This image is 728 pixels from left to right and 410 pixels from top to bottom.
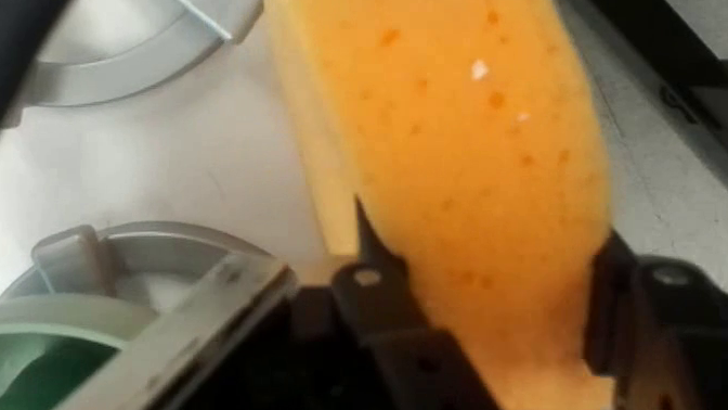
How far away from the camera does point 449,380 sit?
9.5 centimetres

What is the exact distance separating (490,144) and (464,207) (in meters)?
0.013

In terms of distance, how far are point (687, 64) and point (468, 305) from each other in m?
1.020

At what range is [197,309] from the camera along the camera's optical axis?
119mm

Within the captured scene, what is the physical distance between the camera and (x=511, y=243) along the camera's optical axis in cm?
15.4

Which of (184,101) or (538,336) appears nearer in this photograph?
(538,336)

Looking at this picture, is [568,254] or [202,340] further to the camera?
[568,254]

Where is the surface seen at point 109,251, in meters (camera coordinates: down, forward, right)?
(0.014, 0.245, -0.079)

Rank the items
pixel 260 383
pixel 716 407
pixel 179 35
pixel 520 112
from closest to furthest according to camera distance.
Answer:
1. pixel 716 407
2. pixel 260 383
3. pixel 520 112
4. pixel 179 35

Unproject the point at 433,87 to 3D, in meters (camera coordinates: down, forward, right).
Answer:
(-0.022, 0.149, 0.013)

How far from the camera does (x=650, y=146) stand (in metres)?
1.181

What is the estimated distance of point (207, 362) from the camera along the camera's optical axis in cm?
11.2

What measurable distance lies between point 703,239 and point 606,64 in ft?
0.990

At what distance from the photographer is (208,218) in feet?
0.833

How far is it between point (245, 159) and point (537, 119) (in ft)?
0.400

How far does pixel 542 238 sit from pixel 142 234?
0.447 feet

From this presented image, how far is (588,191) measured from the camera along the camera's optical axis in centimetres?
15.5

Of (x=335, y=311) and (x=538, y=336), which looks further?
(x=538, y=336)

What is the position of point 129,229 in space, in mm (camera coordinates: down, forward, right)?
(8, 247, -73)

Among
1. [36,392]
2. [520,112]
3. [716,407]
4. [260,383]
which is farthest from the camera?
[36,392]

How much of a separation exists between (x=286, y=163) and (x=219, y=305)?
0.135 meters

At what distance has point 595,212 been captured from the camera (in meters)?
0.156

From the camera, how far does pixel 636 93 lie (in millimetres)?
1166
